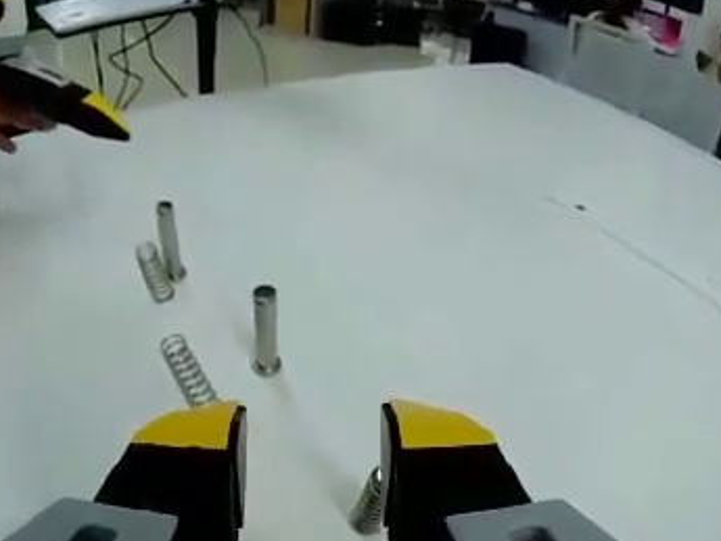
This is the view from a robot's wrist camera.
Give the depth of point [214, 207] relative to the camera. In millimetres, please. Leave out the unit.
364
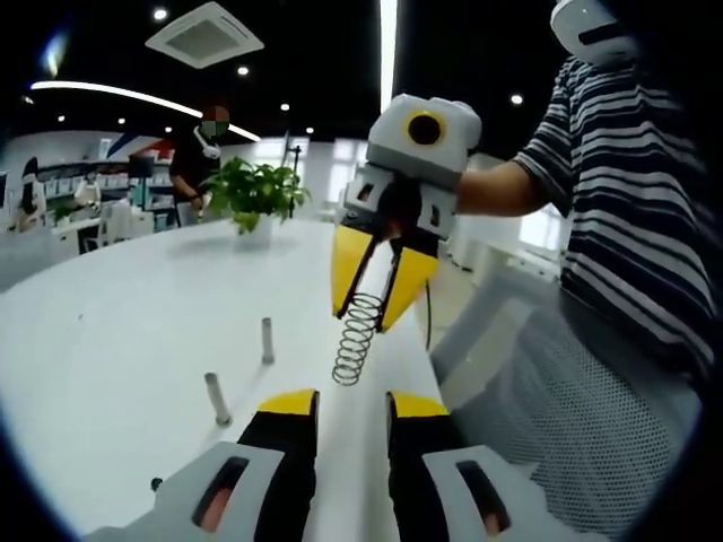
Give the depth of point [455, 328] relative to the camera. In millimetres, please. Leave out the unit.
314
